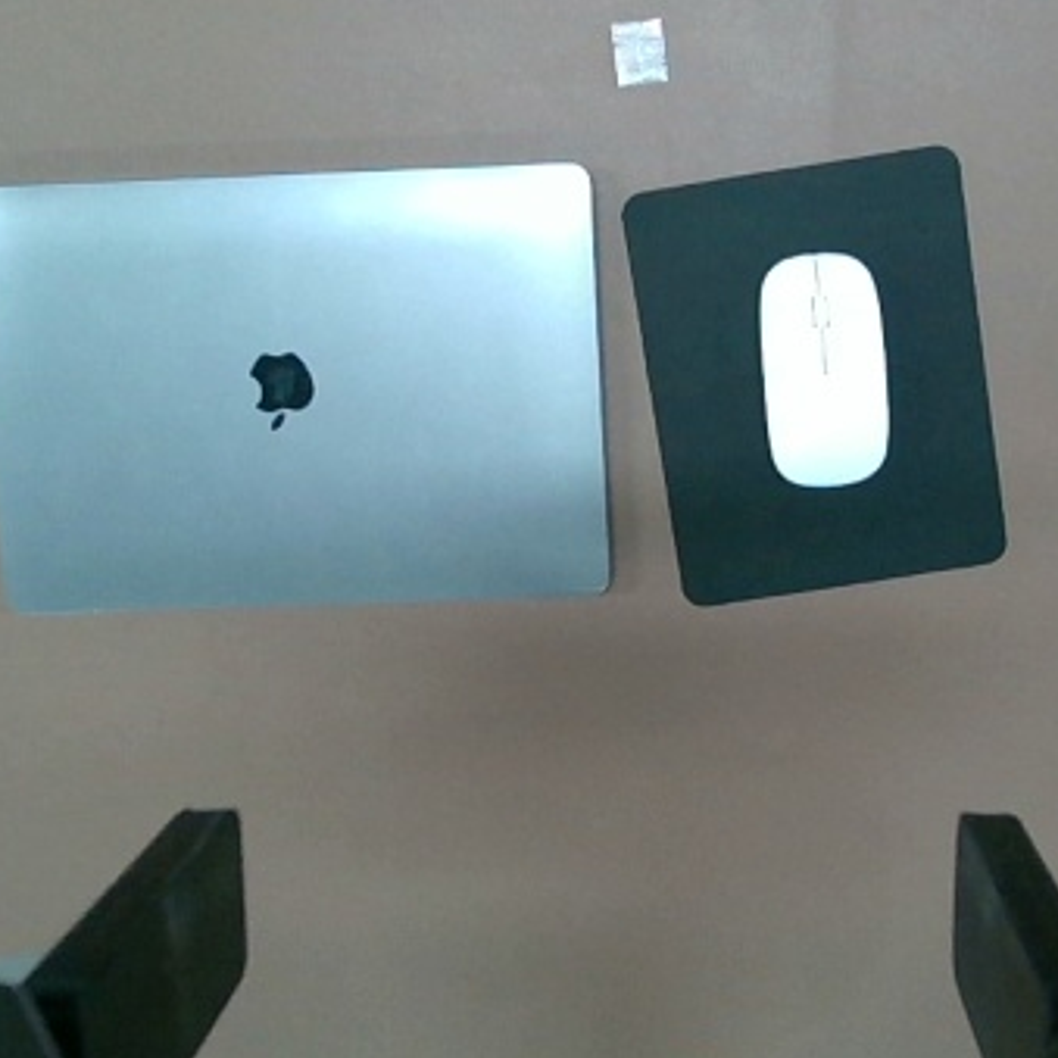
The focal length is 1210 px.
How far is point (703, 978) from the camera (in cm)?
63.9
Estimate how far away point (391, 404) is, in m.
0.588
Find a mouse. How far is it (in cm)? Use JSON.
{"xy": [825, 363], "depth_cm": 59.2}
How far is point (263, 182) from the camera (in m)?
0.575
